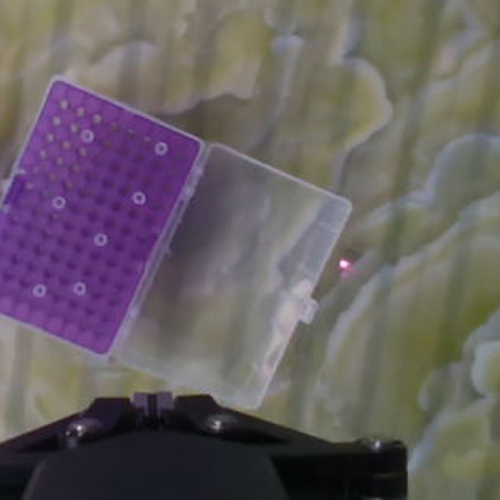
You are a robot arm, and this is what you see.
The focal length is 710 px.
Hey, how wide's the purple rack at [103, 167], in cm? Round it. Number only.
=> 8
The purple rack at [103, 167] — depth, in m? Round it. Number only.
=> 0.35
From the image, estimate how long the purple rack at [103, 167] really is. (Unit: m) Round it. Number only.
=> 0.12
